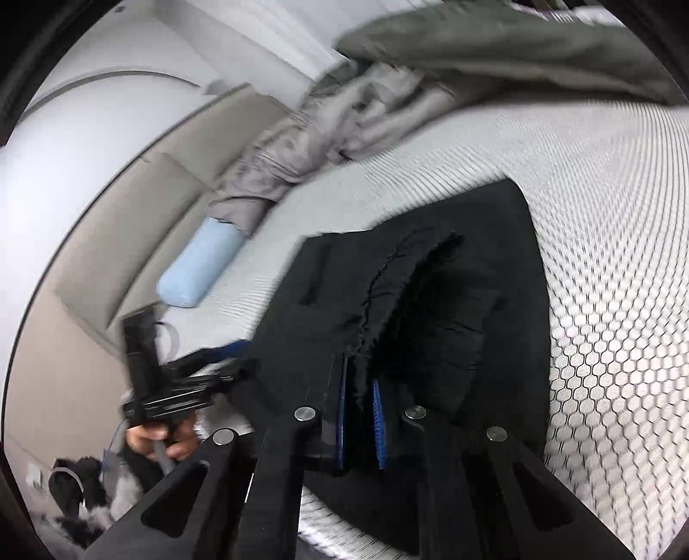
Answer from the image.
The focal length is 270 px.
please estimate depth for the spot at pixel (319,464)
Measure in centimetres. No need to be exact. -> about 6 centimetres
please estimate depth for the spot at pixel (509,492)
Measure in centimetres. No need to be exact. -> about 4 centimetres
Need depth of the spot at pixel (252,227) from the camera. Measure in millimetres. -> about 827 millimetres
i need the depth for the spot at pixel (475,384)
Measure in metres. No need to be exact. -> about 0.13 metres
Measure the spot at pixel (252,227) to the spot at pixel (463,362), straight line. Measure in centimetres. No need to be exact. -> about 83 centimetres
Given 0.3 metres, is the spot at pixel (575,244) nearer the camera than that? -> yes
